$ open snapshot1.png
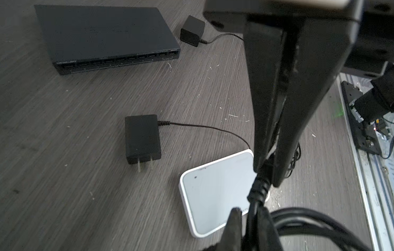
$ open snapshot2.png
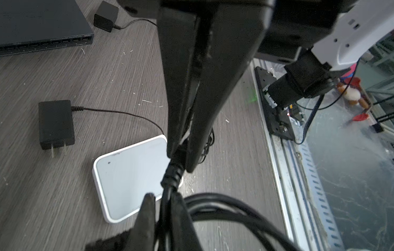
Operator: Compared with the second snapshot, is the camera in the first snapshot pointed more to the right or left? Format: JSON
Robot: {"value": "left"}
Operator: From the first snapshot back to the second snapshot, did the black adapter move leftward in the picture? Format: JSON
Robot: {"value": "yes"}
